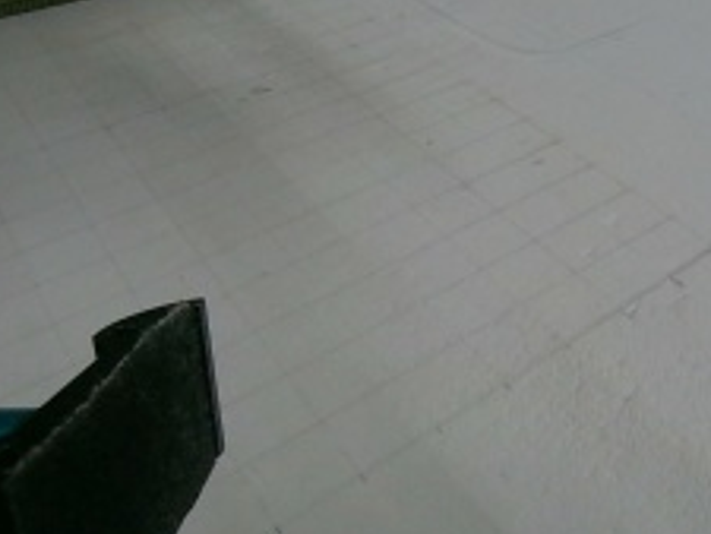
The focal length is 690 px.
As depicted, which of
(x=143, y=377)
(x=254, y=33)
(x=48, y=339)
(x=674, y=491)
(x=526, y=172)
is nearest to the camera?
(x=143, y=377)

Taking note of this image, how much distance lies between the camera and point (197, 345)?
0.095m

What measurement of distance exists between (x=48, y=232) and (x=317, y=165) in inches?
3.79

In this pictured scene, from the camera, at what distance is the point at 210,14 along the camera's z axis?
1.231 feet

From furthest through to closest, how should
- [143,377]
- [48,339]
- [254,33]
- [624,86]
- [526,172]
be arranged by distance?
1. [254,33]
2. [624,86]
3. [526,172]
4. [48,339]
5. [143,377]

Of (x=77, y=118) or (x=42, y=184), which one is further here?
(x=77, y=118)

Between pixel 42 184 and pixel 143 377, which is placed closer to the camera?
pixel 143 377

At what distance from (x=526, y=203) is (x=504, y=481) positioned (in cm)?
11.2

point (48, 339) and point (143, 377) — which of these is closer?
point (143, 377)

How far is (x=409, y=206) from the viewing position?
0.249 m

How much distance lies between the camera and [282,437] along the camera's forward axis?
18.4 centimetres

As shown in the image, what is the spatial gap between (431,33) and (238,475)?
0.249 m

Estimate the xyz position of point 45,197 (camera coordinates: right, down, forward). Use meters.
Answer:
(-0.111, -0.025, 0.269)

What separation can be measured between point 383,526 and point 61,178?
0.188m

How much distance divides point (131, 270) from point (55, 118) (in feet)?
0.355

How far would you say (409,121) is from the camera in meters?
0.289

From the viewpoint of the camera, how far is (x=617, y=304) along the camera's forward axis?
0.677 ft

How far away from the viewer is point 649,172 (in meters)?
0.253

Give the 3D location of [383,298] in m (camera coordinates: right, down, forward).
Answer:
(0.010, 0.010, 0.217)

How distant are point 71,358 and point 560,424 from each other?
0.141 meters

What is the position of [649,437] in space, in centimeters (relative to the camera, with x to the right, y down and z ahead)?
(7.8, 4.5, 17.2)

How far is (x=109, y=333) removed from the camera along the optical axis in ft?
0.286

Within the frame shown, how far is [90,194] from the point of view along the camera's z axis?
268mm
